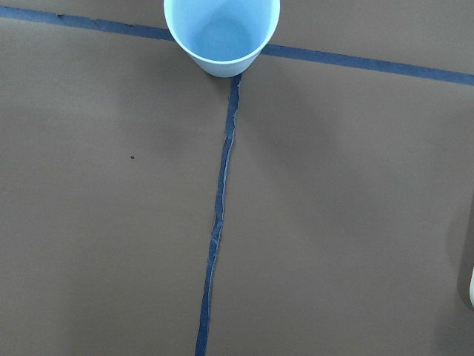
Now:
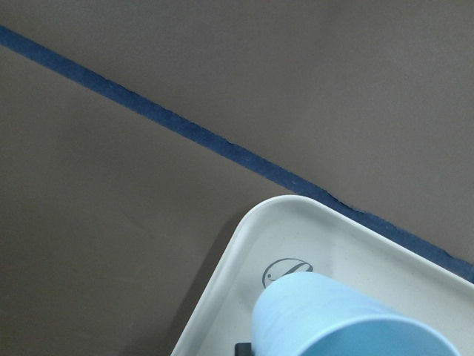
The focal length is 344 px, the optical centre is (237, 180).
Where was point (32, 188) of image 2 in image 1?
[368, 142]
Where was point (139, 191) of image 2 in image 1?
[430, 123]
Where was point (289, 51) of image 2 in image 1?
out of view
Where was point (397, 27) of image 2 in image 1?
out of view
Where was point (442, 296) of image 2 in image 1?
out of view
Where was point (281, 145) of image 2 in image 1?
out of view
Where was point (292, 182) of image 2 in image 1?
out of view
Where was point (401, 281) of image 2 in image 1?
out of view
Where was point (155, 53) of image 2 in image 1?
[415, 36]
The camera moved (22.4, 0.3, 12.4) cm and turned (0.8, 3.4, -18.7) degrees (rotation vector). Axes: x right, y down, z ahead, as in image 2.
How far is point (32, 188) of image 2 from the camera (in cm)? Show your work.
Same point in image 1: (368, 142)
Lens distortion: small
Corrected for the turn = (368, 142) rotated by (-0.8, -3.4, 18.7) degrees = (350, 187)
Parallax in x = 350 - 32 = 318 px
Pixels from centre = 350 - 237 = 113 px
Depth = (focal length * move right - pixels from centre * move ahead) / parallax = (344 * 22.4 - 113 * 12.4) / 318 = (7705.6 - 1401.2) / 318 = 6304.4 / 318 = 19.8 cm
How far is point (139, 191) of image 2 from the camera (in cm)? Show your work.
Same point in image 1: (430, 123)
Lens distortion: small
Corrected for the turn = (430, 123) rotated by (-0.8, -3.4, 18.7) degrees = (411, 189)
Parallax in x = 411 - 139 = 272 px
Pixels from centre = 411 - 237 = 174 px
Depth = (focal length * move right - pixels from centre * move ahead) / parallax = (344 * 22.4 - 174 * 12.4) / 272 = (7705.6 - 2157.6) / 272 = 5548 / 272 = 20.4 cm
